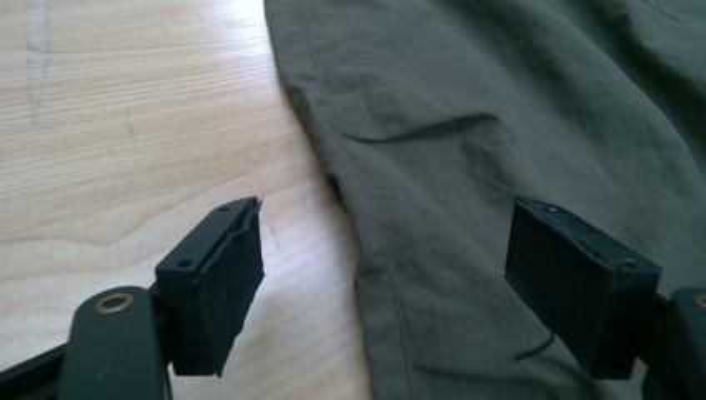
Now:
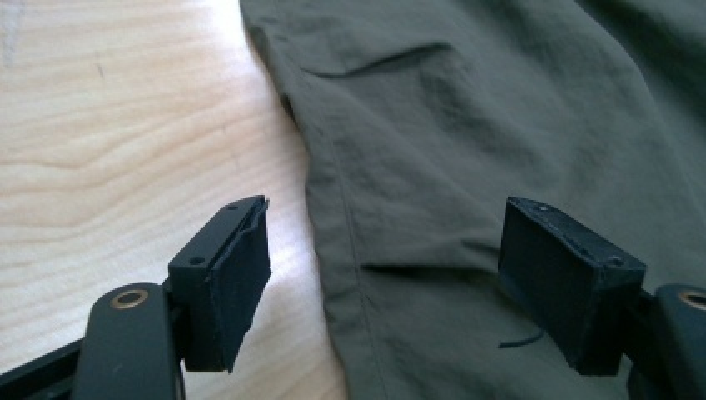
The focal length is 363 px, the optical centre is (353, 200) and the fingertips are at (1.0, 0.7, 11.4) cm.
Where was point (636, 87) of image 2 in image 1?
[685, 165]
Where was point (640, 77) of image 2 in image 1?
[685, 153]
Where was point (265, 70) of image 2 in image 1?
[302, 132]
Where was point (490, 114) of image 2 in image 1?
[536, 190]
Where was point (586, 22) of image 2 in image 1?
[632, 91]
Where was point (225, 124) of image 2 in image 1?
[262, 193]
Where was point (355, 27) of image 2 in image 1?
[397, 89]
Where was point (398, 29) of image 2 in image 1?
[440, 91]
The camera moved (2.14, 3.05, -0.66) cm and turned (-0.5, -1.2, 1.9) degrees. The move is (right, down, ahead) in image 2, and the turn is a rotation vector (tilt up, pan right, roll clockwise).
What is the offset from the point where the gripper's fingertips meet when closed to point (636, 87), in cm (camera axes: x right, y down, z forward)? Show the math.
Same point in image 1: (685, 165)
Lens distortion: small
With the camera's turn undone = (685, 165) rotated by (0.5, 1.2, -1.9) degrees = (698, 150)
Shift in y = 150 − 87 = 63 px
Pixels from centre = 150 − 200 = -50 px
Depth = (focal length × move down − pixels from centre × move ahead) ÷ shift = (363 × 3.05 − (-50) × (-0.66)) ÷ 63 = (1107.15 − 33) ÷ 63 = 1074.15 ÷ 63 = 17.1 cm
Right of the camera ≈ 13.5 cm
Down from the camera ≈ -5.4 cm
From the fingertips = (right, down, depth) − fingertips = (13.5, -5.4, 17.1) − (1.0, 0.7, 11.4) = (12.5, -6.1, 5.7) cm
Between the fingers? no
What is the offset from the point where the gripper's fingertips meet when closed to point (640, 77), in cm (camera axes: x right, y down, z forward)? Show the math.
Same point in image 1: (685, 153)
Lens distortion: small
With the camera's turn undone = (685, 153) rotated by (0.5, 1.2, -1.9) degrees = (698, 137)
Shift in y = 137 − 77 = 60 px
Pixels from centre = 137 − 200 = -63 px
Depth = (focal length × move down − pixels from centre × move ahead) ÷ shift = (363 × 3.05 − (-63) × (-0.66)) ÷ 60 = (1107.15 − 41.58) ÷ 60 = 1065.57 ÷ 60 = 17.8 cm
Right of the camera ≈ 14.3 cm
Down from the camera ≈ -6.1 cm
From the fingertips = (right, down, depth) − fingertips = (14.3, -6.1, 17.8) − (1.0, 0.7, 11.4) = (13.3, -6.8, 6.4) cm
Between the fingers? no
